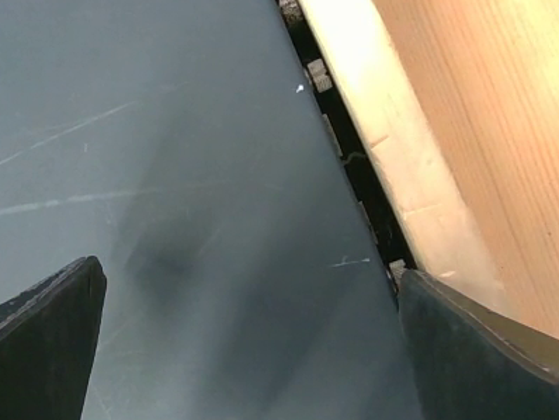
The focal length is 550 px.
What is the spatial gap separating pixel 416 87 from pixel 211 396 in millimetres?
117

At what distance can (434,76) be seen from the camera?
18.3 centimetres

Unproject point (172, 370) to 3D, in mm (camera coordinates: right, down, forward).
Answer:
(-32, 47, 161)

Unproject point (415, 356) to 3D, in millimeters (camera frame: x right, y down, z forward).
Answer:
(33, 36, 136)

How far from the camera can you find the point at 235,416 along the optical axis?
15.9cm

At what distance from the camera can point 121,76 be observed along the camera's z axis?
0.16 m

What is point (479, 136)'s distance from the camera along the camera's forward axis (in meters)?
0.18

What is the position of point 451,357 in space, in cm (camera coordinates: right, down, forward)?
(3.4, 2.9, 11.0)

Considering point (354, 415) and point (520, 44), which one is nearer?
point (354, 415)

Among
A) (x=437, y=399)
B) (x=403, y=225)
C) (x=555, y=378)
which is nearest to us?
(x=555, y=378)

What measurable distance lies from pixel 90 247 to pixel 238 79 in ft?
0.22

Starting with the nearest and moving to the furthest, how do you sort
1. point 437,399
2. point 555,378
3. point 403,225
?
point 555,378, point 437,399, point 403,225

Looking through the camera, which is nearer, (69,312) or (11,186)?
(69,312)

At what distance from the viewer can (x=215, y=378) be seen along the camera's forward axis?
159 millimetres

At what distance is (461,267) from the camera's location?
141mm

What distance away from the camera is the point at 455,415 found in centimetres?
10.8

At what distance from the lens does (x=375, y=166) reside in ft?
0.48

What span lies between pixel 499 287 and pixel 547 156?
62mm

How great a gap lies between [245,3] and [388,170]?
62 millimetres

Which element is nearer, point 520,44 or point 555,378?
point 555,378

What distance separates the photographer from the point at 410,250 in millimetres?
147

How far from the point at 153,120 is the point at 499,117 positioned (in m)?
0.11
